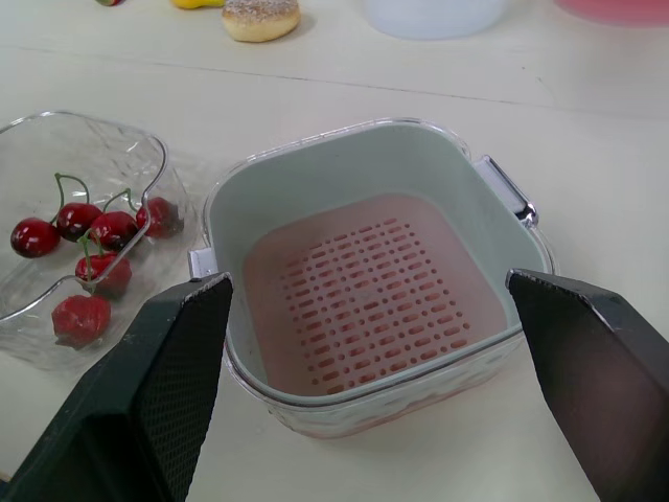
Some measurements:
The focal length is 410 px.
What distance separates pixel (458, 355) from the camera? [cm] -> It's 14.4 centimetres away.
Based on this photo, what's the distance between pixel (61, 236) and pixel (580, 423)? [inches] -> It's about 13.4 inches.
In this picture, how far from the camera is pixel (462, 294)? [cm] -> Around 23.6 centimetres.
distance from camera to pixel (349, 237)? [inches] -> About 10.6 inches.
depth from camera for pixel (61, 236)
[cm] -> Depth: 30.5 centimetres.
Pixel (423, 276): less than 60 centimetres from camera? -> yes
